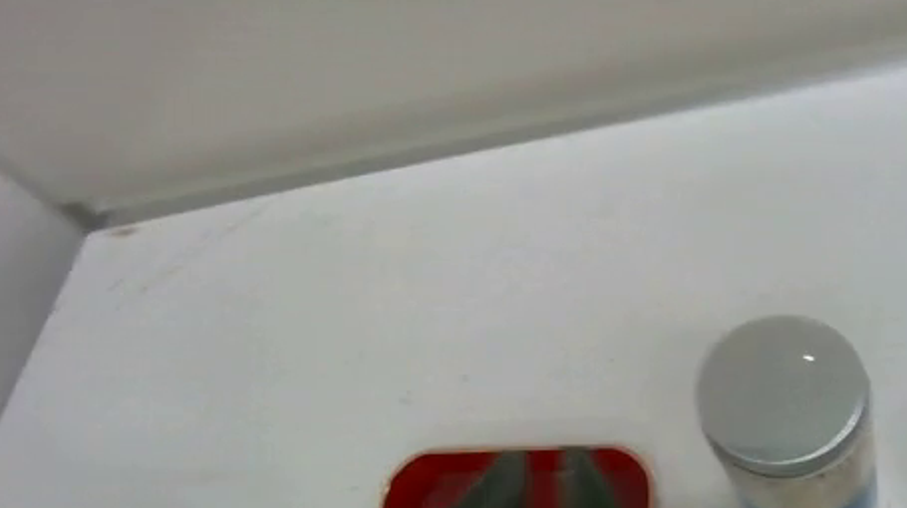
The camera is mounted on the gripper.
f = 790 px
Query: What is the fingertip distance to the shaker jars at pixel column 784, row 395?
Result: 13.8 cm, roughly.
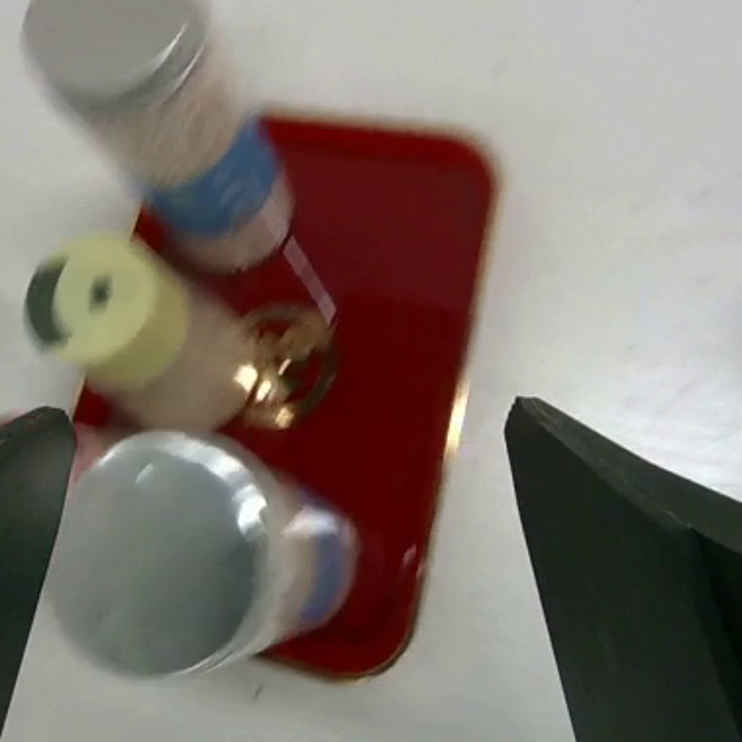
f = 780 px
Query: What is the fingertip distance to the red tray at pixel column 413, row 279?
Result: 21.5 cm, roughly.
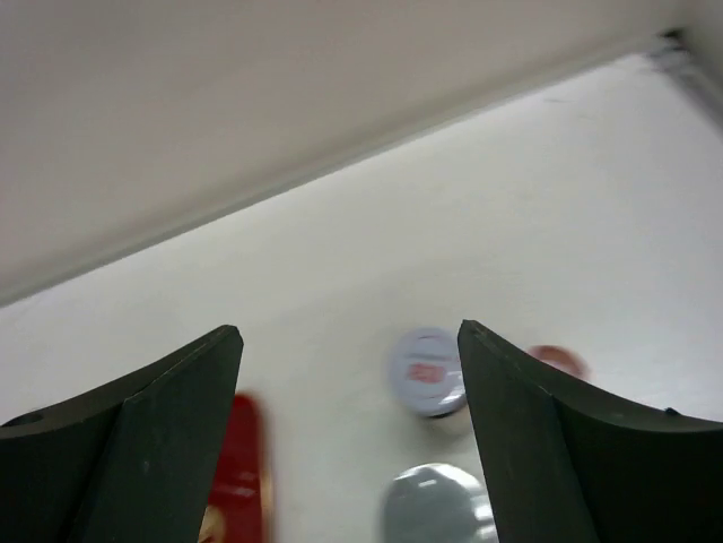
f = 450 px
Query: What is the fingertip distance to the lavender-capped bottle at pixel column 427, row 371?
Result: 16.6 cm, roughly.
